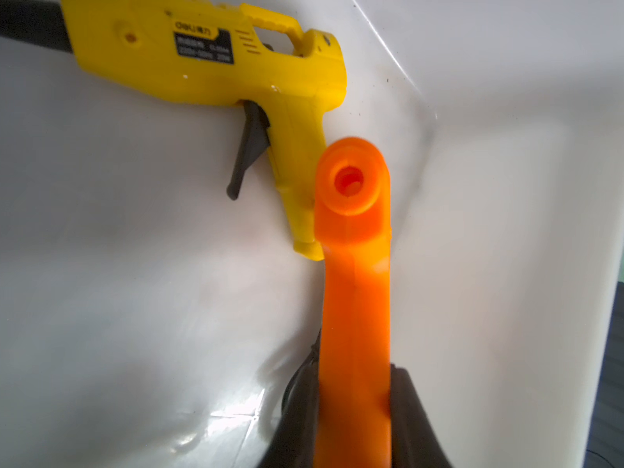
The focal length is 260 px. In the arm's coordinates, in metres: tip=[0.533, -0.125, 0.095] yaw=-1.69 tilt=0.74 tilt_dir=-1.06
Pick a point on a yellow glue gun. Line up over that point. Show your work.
Yellow glue gun: pixel (185, 51)
Spot straight below the gripper: (277, 319)
Offset right in the image ≈ -0.044 m
Offset up in the image ≈ 0.113 m
Image right, in the arm's axes = (cos(yaw), sin(yaw)) = (cos(-1.69), sin(-1.69)) = (-0.119, -0.993)
Image up, in the arm's axes = (-sin(yaw), cos(yaw)) = (0.993, -0.119)
Move = offset right × image right + offset up × image up = -0.044 × (-0.119, -0.993) + 0.113 × (0.993, -0.119) = (0.117, 0.030) m
New position = tip + move = (0.533, -0.125) + (0.117, 0.030) = (0.650, -0.095) m
Length of the move = √(0.117² + 0.030²) = 0.121 m
Already lined up (within 0.02 m)? 0.121 ≥ 0.02, so no
